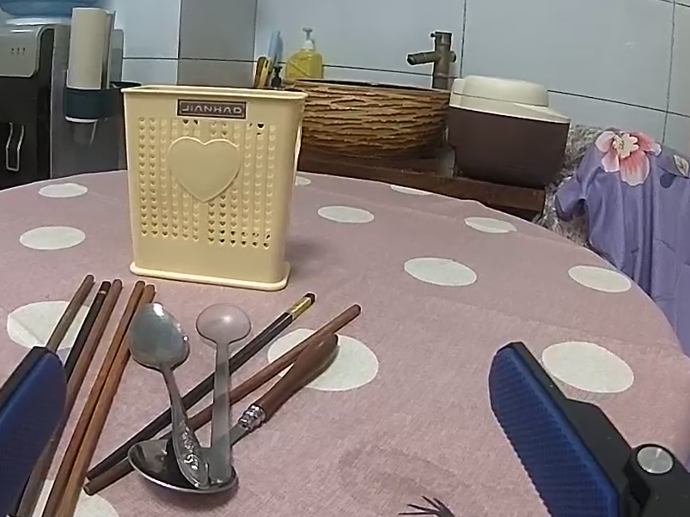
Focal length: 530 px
Could you tell me the width of the cream slotted plastic basket at (213,156), in centimeters?
Answer:
13.0 cm
Determine whether the spoon at (222,326) or the cream slotted plastic basket at (213,156) is closer to the camera.
Answer:
the spoon
how far away is the chopstick at (84,443) from the camera in this shot
I need it in centimeters.
Answer:
22.2 cm
